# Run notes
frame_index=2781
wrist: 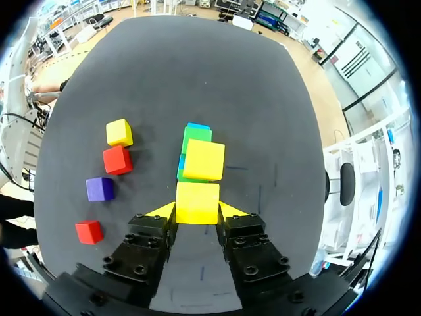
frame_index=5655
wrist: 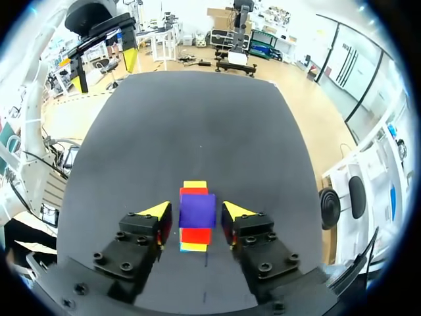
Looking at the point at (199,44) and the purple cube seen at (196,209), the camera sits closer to the purple cube seen at (196,209).
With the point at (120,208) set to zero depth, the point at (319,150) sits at 106.1 cm.
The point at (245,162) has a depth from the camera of 30.1 cm.
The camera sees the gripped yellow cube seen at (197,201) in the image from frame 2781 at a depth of 9.7 cm.
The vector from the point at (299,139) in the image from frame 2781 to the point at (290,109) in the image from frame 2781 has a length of 7.3 cm.
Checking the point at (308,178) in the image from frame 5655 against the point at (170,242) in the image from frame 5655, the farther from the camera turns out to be the point at (308,178) in the image from frame 5655.
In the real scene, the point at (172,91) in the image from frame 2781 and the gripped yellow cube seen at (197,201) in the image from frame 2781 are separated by 19.7 cm, point to point.
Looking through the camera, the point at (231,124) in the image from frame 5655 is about 35.6 cm away.
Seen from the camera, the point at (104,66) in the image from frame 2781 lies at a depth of 21.6 cm.
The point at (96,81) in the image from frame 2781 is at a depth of 20.4 cm.
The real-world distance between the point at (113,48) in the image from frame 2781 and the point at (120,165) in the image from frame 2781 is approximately 33.2 cm.
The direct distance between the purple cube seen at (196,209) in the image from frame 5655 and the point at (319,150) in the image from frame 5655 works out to 192.7 cm.
